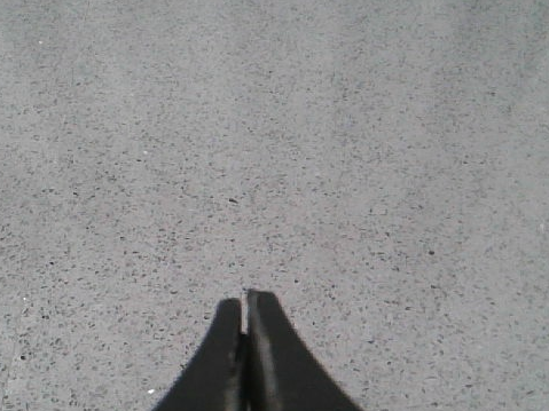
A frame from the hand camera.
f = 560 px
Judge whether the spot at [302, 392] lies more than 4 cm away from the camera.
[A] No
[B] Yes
B
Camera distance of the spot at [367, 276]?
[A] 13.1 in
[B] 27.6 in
A
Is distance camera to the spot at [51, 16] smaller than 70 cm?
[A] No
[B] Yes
B
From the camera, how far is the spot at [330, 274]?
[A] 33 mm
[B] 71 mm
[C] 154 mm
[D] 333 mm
D
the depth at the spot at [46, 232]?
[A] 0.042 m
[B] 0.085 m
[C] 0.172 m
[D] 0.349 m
D
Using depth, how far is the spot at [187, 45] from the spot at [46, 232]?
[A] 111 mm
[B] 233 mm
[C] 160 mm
B
